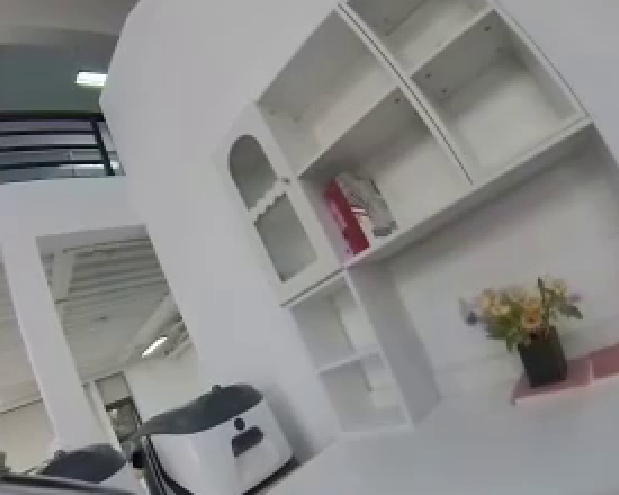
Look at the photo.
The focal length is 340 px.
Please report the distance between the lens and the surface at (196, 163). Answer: 180.3 cm.
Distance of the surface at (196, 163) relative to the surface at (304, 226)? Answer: 101.8 cm.
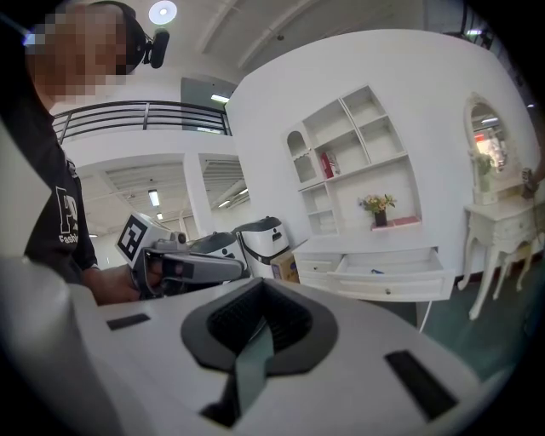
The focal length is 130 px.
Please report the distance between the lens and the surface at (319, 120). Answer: 108.4 cm.
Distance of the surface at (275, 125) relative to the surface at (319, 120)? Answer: 67.8 cm.
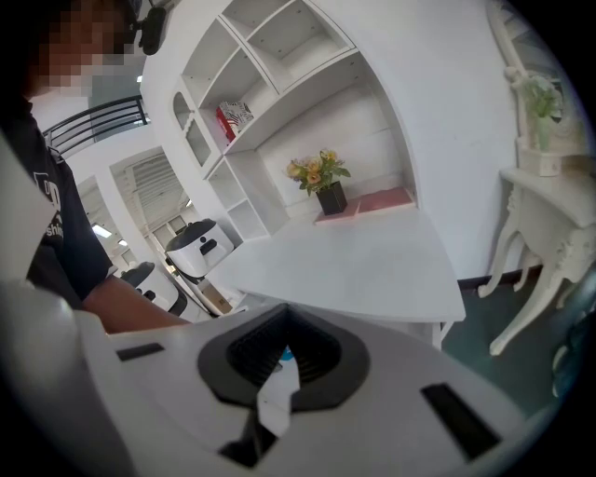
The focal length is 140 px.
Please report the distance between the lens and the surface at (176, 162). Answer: 129.9 cm.
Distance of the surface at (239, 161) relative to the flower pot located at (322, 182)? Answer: 50.2 cm.
